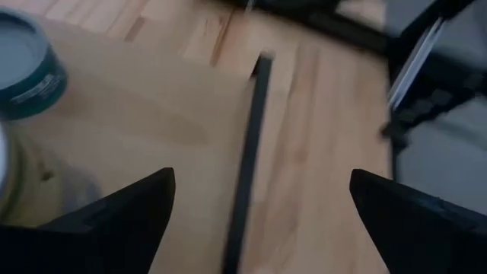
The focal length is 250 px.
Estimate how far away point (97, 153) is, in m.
0.172
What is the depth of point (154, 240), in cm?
8.7
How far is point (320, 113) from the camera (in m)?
0.420
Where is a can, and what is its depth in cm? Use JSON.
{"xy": [33, 72], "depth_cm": 15.2}
